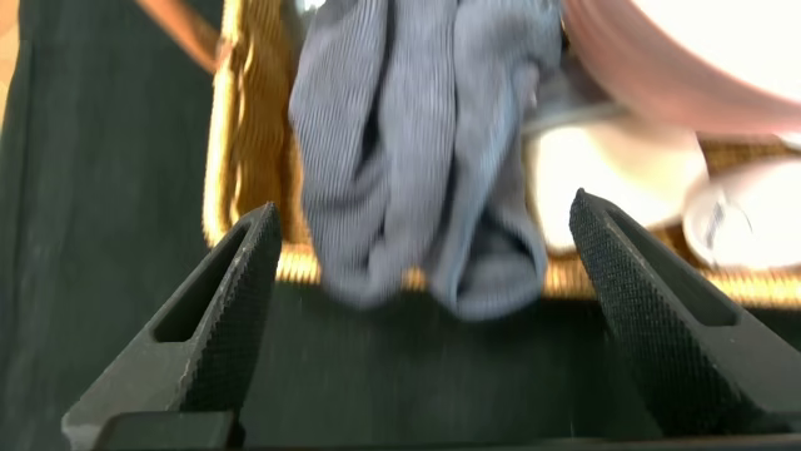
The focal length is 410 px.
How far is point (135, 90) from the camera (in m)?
0.254
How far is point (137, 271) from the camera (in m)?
0.237
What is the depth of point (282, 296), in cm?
23.0
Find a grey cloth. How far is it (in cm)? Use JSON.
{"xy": [418, 70], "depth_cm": 15.6}
